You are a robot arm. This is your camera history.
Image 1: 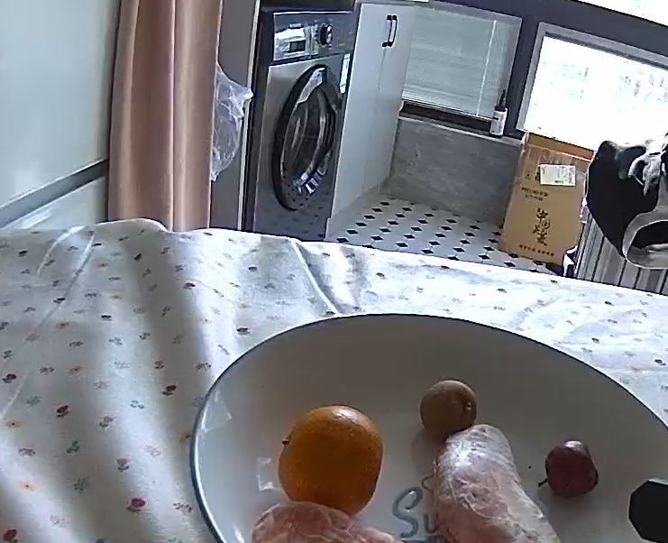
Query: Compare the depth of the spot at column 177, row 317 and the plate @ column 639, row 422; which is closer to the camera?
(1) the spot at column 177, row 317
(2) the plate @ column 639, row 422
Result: 2
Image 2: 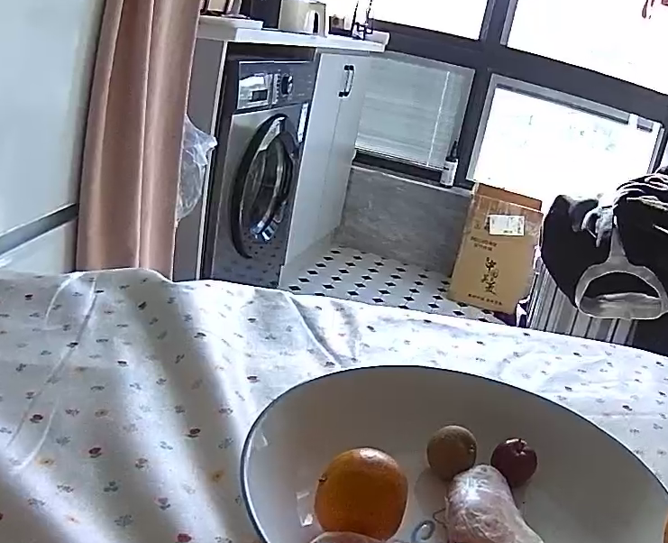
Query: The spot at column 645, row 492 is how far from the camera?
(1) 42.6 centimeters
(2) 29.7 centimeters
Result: 2
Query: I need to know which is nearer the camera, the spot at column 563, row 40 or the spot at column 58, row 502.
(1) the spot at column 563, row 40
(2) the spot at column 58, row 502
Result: 2
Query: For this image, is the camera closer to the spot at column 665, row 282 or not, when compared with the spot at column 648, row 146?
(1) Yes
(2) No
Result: 1
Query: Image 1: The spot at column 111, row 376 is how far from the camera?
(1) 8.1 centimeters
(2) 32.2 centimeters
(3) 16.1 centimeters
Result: 2
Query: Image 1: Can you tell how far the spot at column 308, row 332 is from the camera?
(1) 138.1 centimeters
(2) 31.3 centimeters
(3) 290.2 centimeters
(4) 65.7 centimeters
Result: 2
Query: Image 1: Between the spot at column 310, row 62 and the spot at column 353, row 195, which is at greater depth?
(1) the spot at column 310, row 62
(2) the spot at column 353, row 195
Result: 2
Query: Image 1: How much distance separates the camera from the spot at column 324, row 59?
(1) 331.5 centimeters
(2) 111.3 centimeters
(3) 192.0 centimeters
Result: 3
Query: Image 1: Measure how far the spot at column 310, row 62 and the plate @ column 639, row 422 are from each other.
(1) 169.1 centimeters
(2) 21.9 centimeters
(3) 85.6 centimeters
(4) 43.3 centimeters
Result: 1
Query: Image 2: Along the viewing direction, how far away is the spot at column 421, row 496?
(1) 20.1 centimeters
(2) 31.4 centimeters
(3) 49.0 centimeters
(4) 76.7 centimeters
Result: 2
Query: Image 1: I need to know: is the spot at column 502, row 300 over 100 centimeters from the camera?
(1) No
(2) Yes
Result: 1
